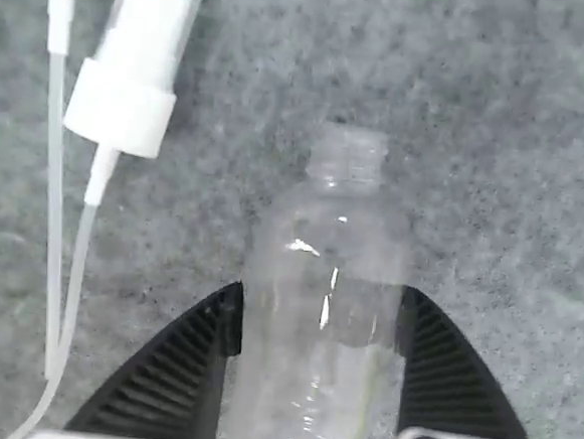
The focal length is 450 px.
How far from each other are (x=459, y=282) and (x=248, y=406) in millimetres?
82

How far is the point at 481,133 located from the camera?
0.462ft

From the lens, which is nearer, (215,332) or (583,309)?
(215,332)

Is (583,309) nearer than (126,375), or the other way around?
(126,375)

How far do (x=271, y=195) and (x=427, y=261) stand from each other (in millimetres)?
57

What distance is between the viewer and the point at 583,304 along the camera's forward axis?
0.163 metres

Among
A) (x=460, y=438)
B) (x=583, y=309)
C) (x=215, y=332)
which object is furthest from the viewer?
(x=583, y=309)

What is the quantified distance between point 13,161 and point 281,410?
0.109 m

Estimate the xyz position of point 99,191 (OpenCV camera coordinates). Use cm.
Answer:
(-5.5, -0.8, 13.1)

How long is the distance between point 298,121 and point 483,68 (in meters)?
0.057

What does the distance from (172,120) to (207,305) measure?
0.053 meters

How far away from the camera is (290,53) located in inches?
5.03

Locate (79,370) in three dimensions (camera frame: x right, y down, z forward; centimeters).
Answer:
(-6.9, 4.9, 14.7)

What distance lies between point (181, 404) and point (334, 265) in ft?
0.205

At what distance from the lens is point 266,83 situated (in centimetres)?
12.9

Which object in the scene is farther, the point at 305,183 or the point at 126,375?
the point at 305,183

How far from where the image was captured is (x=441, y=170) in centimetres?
14.3

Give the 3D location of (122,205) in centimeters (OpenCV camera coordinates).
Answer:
(-5.0, -0.4, 13.4)

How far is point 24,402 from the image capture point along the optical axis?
0.148m

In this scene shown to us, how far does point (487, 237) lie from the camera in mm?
151

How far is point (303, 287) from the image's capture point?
137 mm

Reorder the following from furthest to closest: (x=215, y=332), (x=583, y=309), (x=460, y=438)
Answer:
1. (x=583, y=309)
2. (x=215, y=332)
3. (x=460, y=438)

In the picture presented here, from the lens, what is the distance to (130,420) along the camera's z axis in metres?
0.082
